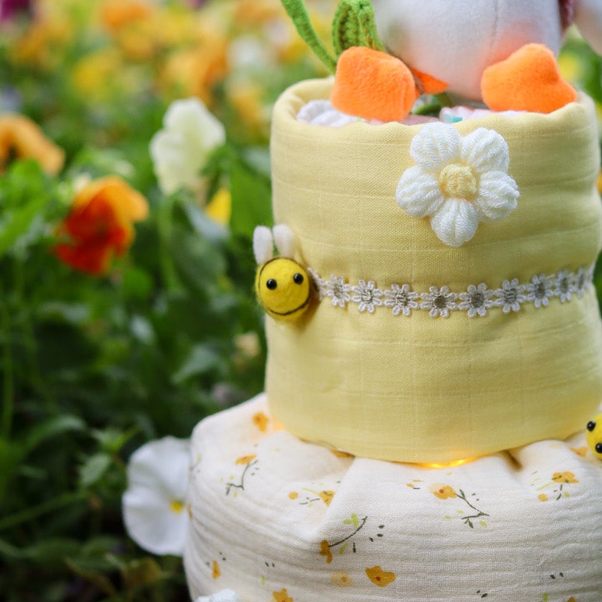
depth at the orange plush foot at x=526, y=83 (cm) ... 86
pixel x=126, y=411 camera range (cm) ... 109
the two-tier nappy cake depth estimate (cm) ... 86
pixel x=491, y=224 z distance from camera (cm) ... 85
